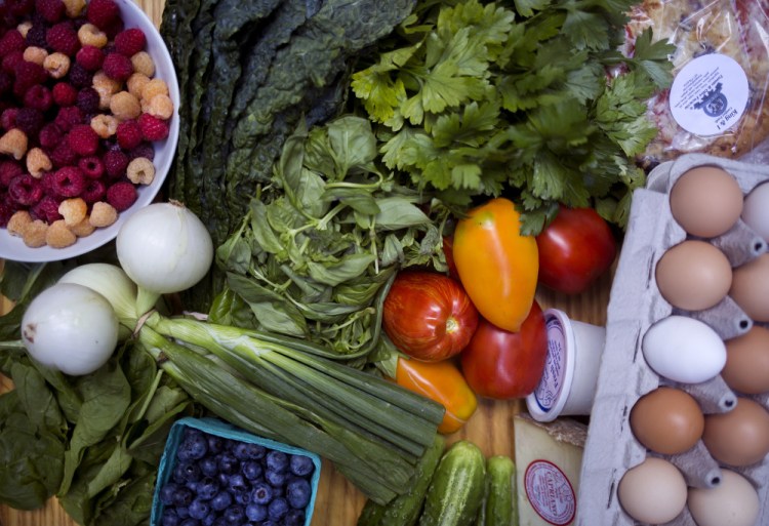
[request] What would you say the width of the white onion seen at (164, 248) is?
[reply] 70mm.
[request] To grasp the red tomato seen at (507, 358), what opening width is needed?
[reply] 65mm.
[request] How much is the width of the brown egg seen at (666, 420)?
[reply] 44mm.
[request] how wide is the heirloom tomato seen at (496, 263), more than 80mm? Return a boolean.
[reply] False
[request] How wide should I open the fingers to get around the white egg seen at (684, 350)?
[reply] 42mm.
